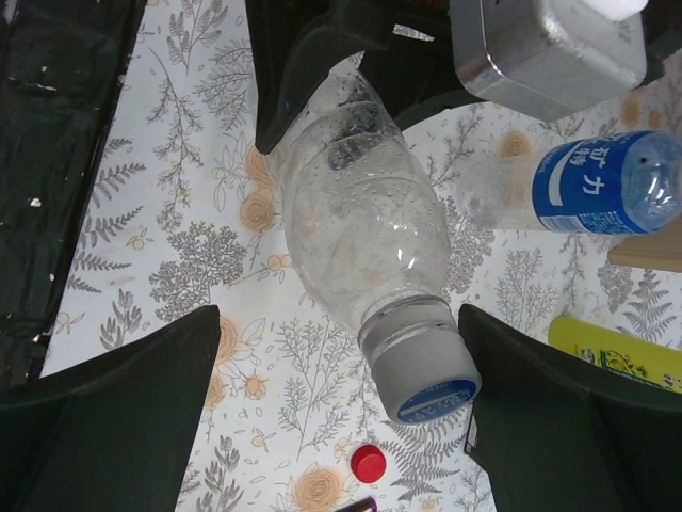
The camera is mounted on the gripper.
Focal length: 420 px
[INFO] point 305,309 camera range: 0.353 meters
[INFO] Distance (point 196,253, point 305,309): 0.099 meters
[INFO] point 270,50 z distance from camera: 0.180 meters
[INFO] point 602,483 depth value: 0.067 meters
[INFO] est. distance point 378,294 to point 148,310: 0.240 meters
